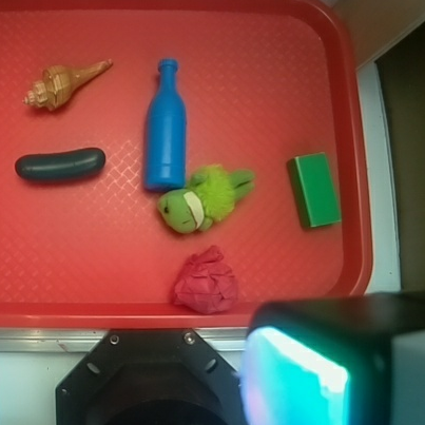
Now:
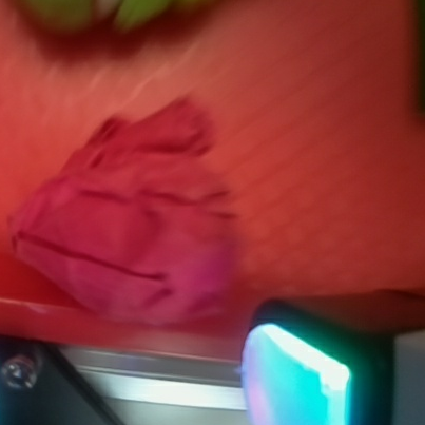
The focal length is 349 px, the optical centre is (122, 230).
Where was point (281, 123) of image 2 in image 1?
[248, 243]
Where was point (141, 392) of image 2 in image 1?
[222, 347]
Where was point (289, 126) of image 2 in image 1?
[252, 243]
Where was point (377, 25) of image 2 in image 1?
[276, 200]
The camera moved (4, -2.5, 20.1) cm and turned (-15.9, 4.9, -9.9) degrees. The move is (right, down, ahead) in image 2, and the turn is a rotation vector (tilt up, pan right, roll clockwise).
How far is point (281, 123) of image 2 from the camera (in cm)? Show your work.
In image 1: (248, 243)
Lens distortion: small
Without the rotation = (248, 243) rotated by (15.9, -4.9, 9.9) degrees = (222, 165)
Shift in x = 222 - 281 = -59 px
Pixels from centre = 222 - 122 = 100 px
Depth = (focal length · move right - pixels from centre · move ahead) / shift = (349 · 4 - 100 · 20.1) / (-59) = (1396 - 2010) / (-59) = -614 / (-59) = 10.4 cm
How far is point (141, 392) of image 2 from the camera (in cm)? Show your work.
In image 1: (222, 347)
Lens distortion: small
Without the rotation = (222, 347) rotated by (15.9, -4.9, 9.9) degrees = (174, 257)
Shift in y = 257 - 392 = -135 px
Pixels from centre = 257 - 230 = 27 px
Depth = (focal length · move down - pixels from centre · move ahead) / shift = (349 · (-2.5) - 27 · 20.1) / (-135) = (-872.5 - 542.7) / (-135) = -1415.2 / (-135) = 10.5 cm
